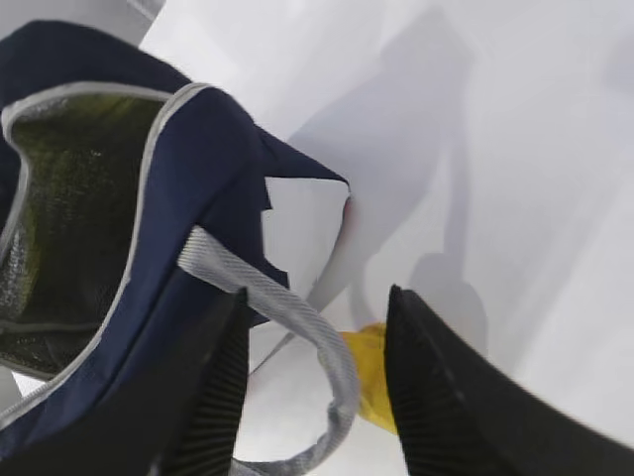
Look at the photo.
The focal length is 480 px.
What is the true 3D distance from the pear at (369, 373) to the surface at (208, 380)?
20.8 centimeters
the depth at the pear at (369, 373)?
27.7 centimeters
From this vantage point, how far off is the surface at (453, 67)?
39.0 centimeters
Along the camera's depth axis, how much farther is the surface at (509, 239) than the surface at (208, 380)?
23.9 centimeters
